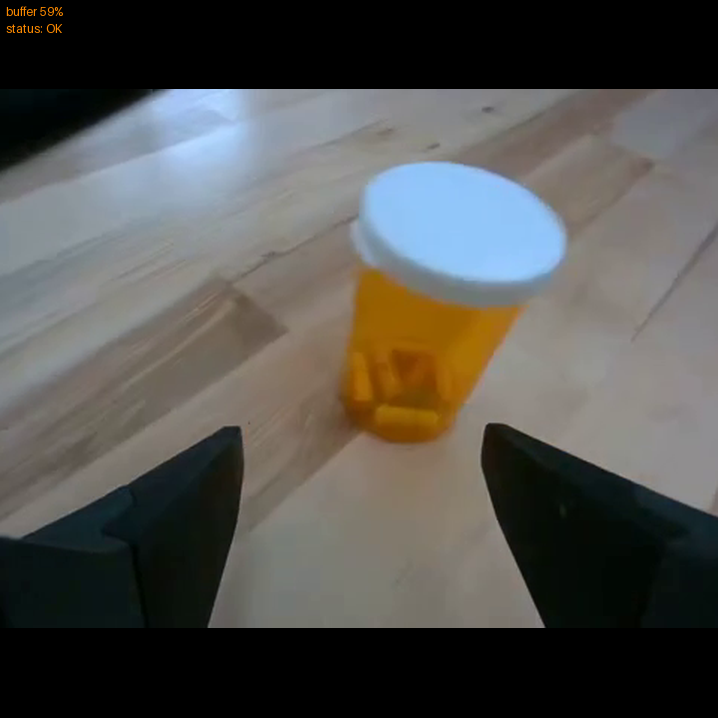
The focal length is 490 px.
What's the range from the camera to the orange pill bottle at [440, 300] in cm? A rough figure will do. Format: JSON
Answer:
{"value_cm": 10}
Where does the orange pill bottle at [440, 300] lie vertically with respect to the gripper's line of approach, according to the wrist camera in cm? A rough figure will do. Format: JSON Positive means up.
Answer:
{"up_cm": 3}
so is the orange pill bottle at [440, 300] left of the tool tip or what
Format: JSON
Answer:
{"value": false}
